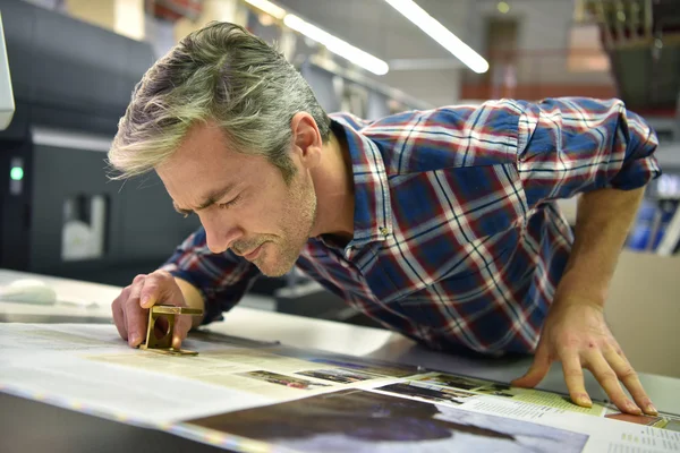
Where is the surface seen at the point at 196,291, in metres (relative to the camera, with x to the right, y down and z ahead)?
(-0.30, 0.13, 1.32)

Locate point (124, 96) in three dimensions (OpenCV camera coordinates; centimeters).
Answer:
(-83, -50, 245)

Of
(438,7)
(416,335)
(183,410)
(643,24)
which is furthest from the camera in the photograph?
(438,7)

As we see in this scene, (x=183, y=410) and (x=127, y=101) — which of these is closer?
(x=183, y=410)

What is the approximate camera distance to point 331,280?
53.8 inches

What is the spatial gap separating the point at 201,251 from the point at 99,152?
3.51 ft

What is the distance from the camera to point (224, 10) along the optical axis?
465cm

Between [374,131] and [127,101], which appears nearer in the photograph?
[374,131]

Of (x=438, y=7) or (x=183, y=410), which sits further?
(x=438, y=7)

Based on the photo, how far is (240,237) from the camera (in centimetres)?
102

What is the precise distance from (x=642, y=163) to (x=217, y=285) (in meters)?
0.88

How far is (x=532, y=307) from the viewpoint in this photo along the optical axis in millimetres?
1302

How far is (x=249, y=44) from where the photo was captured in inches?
41.8

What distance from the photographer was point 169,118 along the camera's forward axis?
94 centimetres

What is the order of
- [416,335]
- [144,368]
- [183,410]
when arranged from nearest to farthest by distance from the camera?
[183,410]
[144,368]
[416,335]

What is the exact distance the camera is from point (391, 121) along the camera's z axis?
1.24 meters

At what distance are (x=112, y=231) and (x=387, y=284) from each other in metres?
1.42

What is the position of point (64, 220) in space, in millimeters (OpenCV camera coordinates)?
(-908, -21, 2102)

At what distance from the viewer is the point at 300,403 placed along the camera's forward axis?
63 centimetres

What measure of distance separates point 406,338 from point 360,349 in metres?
0.23

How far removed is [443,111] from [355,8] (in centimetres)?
896

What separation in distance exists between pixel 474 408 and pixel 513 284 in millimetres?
559

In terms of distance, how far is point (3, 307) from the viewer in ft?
3.93
